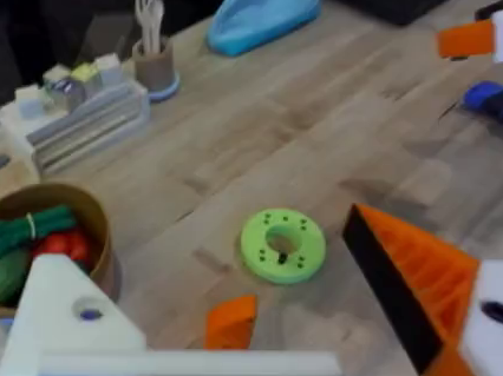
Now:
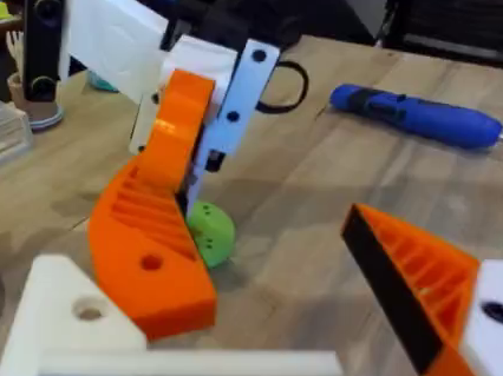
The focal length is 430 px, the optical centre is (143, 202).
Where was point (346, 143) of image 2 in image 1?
[469, 155]
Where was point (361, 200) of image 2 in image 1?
[465, 231]
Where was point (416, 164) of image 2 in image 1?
out of view
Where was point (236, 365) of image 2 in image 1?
on the gripper
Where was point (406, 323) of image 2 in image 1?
on the gripper
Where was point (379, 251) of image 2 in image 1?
on the gripper
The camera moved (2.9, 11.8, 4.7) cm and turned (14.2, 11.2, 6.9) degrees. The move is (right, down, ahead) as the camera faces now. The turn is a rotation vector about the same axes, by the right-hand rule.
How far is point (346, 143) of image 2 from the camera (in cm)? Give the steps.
In image 1: (469, 155)
Lens distortion: small
Without the rotation = (469, 155) rotated by (-14.2, -11.2, -6.9) degrees = (350, 232)
Disparity in y = 232 - 143 = 89 px
Pixels from centre = 232 - 202 = 30 px
Depth = (focal length * move down - pixels from centre * move ahead) / disparity = (430 * 11.8 - 30 * 4.7) / 89 = (5074 - 141) / 89 = 4933 / 89 = 55.4 cm
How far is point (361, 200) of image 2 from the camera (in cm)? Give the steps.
In image 1: (465, 231)
Lens distortion: small
Without the rotation = (465, 231) rotated by (-14.2, -11.2, -6.9) degrees = (365, 300)
Disparity in y = 300 - 200 = 100 px
Pixels from centre = 300 - 202 = 98 px
Depth = (focal length * move down - pixels from centre * move ahead) / disparity = (430 * 11.8 - 98 * 4.7) / 100 = (5074 - 460.6) / 100 = 4613.4 / 100 = 46.1 cm
